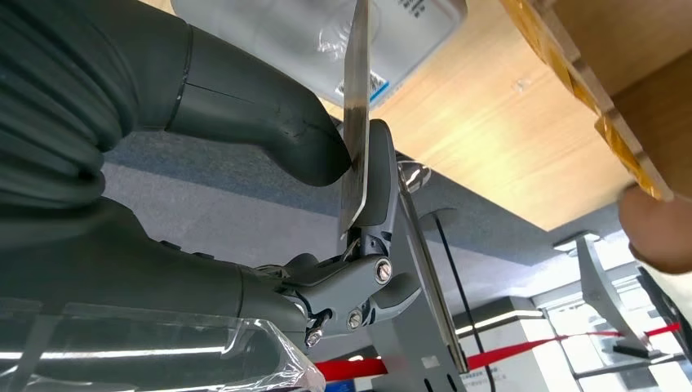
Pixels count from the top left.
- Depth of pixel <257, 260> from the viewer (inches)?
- 88.7 inches
